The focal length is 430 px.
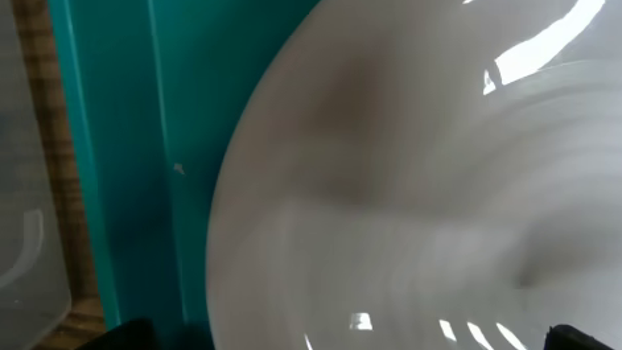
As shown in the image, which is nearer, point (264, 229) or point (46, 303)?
point (264, 229)

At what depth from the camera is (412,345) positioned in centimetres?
11.8

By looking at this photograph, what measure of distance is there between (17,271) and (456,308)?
0.13 metres

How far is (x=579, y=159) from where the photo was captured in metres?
0.10

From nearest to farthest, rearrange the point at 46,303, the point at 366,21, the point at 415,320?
the point at 366,21 → the point at 415,320 → the point at 46,303

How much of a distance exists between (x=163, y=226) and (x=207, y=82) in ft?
0.14

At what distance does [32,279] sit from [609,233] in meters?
0.16

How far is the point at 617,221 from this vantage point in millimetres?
97

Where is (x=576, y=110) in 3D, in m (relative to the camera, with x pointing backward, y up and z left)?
(-0.092, 0.015, -0.060)

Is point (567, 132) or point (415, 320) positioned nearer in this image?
point (567, 132)

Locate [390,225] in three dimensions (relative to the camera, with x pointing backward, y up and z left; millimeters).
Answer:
(-109, -13, -21)

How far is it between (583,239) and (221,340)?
9.3cm

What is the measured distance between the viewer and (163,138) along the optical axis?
0.395 feet

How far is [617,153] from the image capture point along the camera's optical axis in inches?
3.65

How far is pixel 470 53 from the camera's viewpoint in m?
0.09

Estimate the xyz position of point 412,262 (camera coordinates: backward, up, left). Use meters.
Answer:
(-0.111, -0.023, -0.027)

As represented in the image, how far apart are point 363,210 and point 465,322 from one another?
42 mm

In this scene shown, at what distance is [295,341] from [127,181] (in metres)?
0.06

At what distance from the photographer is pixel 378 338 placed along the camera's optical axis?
11.9 centimetres

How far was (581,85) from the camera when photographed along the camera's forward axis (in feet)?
0.30

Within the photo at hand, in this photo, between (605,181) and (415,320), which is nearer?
(605,181)

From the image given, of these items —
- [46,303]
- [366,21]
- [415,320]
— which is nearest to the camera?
[366,21]

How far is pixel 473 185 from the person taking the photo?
0.10 metres
